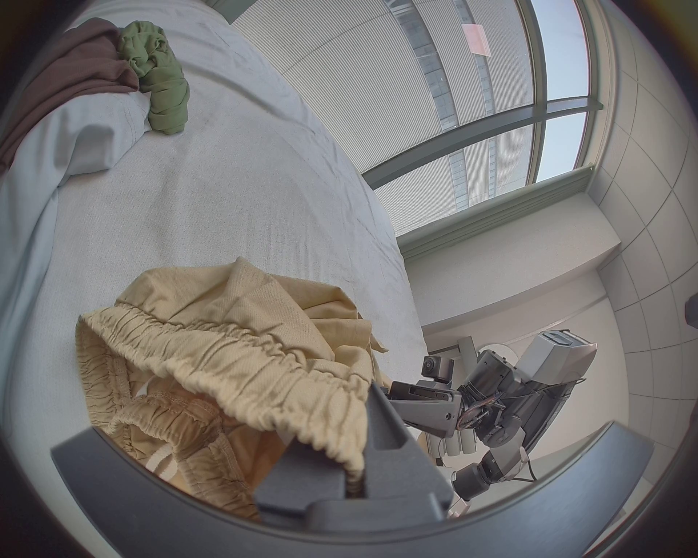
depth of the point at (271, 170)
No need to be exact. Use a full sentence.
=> Looking through the camera, the point at (271, 170) is about 0.31 m away.
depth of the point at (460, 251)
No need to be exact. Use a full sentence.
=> Looking through the camera, the point at (460, 251) is about 1.86 m away.
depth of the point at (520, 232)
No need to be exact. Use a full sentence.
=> Looking through the camera, the point at (520, 232) is about 1.57 m away.
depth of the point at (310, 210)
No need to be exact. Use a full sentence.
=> Looking through the camera, the point at (310, 210) is about 0.39 m away.
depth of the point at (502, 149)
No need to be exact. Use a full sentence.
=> Looking through the camera, the point at (502, 149) is about 1.09 m away.
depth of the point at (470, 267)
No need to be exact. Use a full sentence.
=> Looking through the camera, the point at (470, 267) is about 1.78 m away.
